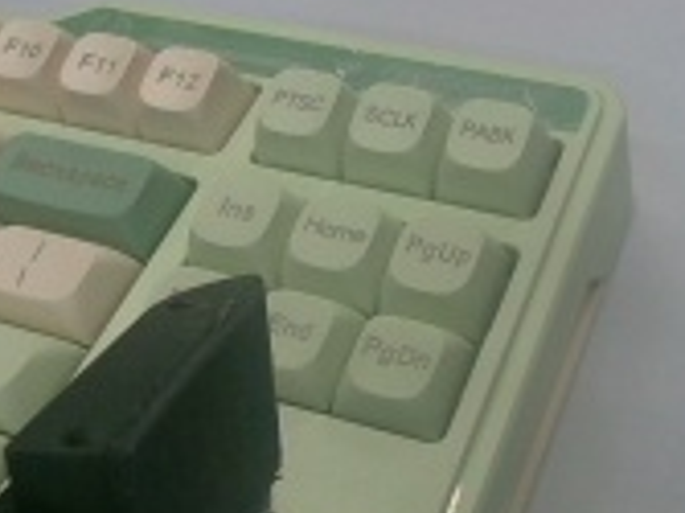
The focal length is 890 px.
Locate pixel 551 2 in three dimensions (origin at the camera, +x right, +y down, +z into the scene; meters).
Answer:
(0.059, -0.071, 0.249)

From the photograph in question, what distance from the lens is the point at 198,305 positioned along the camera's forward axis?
0.096m

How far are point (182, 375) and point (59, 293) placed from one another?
3.40 inches

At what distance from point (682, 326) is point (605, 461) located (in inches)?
1.39

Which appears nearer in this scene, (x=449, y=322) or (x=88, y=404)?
(x=88, y=404)

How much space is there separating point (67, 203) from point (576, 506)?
107mm

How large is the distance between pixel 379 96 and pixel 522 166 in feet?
0.101

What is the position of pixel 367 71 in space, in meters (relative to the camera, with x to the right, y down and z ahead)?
(0.006, -0.038, 0.189)

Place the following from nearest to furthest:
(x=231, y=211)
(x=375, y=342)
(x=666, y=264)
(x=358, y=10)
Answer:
(x=375, y=342)
(x=231, y=211)
(x=666, y=264)
(x=358, y=10)

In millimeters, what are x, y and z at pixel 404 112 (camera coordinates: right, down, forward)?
(12, -26, 166)

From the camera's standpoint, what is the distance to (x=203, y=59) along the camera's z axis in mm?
185

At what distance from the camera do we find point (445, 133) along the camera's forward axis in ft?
0.543

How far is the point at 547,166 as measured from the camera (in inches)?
6.39

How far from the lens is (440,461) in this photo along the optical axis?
0.436 feet

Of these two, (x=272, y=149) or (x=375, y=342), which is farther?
(x=272, y=149)

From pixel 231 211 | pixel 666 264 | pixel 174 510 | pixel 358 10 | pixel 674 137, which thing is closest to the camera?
pixel 174 510

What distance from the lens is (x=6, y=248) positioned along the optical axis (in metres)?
0.172

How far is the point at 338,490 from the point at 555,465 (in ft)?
0.158

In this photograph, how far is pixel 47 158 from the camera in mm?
182

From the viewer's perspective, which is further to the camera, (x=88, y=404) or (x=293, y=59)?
(x=293, y=59)

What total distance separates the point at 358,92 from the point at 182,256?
0.162ft

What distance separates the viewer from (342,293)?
15.2cm

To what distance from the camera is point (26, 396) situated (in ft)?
0.508
